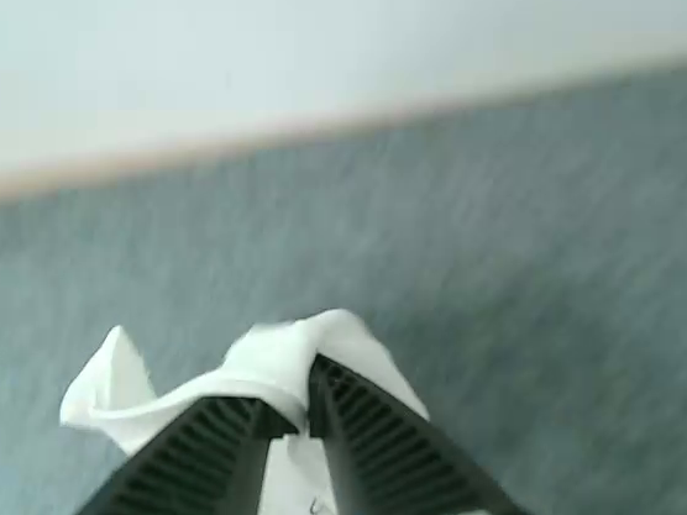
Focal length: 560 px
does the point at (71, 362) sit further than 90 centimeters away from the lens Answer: no
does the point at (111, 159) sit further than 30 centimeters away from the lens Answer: yes
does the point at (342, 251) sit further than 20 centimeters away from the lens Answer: yes
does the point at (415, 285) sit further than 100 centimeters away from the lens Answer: no
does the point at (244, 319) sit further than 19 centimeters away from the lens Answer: yes
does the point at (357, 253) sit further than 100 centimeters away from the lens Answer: no
